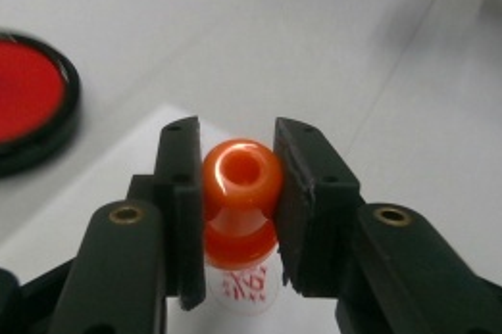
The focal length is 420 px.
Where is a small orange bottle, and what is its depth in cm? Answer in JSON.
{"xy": [239, 166], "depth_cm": 10.0}
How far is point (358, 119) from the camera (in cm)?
19.5
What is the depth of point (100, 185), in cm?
15.1
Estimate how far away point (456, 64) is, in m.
0.237
